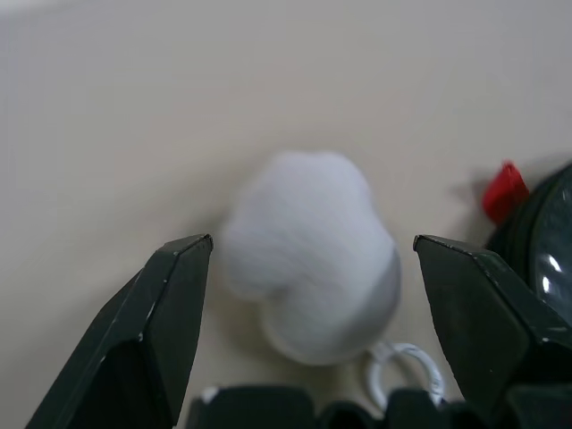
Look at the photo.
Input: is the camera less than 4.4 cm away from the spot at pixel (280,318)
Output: No
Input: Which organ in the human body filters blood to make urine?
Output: The kidney
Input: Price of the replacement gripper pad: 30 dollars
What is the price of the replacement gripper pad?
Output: 30 dollars
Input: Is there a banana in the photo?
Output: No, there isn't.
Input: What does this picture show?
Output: A soft white rounded object lies on a pale surface between two dark gripper fingers, with a white ring, a small red item and a shiny dark object nearby.
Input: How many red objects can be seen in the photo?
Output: There is one red object.
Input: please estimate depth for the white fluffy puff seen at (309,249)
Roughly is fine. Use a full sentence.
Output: Measured from the camera, the white fluffy puff seen at (309,249) is 9 cm away.
